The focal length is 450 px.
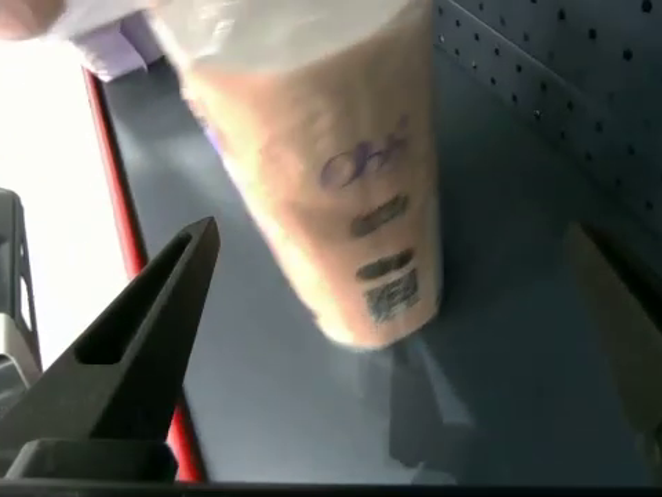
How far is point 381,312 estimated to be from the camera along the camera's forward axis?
0.212 m

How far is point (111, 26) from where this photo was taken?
43.6 cm

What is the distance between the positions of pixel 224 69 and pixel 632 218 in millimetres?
251

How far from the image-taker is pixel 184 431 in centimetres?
24.7

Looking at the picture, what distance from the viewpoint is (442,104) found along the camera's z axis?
34.8cm

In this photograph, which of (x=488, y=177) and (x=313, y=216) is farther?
(x=488, y=177)

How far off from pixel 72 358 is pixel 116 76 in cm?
46.4

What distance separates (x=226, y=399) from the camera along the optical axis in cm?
25.3

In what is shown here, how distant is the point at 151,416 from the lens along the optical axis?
0.280 feet

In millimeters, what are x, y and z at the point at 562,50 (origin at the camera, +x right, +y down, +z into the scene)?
(139, -119, 264)

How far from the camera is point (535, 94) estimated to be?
29.9 cm

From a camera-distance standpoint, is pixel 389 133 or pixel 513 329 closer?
pixel 389 133

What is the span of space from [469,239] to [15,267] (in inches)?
20.57

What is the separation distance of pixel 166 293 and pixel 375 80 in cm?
7.1

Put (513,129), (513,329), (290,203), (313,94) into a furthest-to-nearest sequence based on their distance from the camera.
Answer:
(513,129) > (513,329) > (290,203) > (313,94)

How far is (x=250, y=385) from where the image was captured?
254mm

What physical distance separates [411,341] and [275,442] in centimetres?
8.8

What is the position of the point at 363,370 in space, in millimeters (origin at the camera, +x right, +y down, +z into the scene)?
(18, 66, 245)

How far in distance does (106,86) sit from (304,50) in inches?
16.94

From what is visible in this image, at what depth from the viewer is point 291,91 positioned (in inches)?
4.27

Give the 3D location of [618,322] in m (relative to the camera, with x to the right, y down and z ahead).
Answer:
(0.061, 0.016, 0.093)

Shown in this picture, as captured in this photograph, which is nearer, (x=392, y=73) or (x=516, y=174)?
(x=392, y=73)

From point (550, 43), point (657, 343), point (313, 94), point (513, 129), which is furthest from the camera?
point (513, 129)
